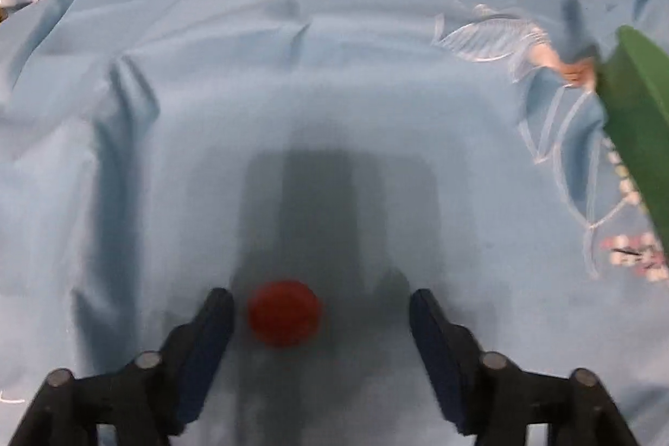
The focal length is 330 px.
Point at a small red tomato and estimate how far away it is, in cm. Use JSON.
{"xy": [285, 312], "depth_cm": 11.2}
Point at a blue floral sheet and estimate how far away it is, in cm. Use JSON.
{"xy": [269, 74], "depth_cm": 17.3}
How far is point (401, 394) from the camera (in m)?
0.114
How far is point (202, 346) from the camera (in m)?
0.085
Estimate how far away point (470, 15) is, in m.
0.238
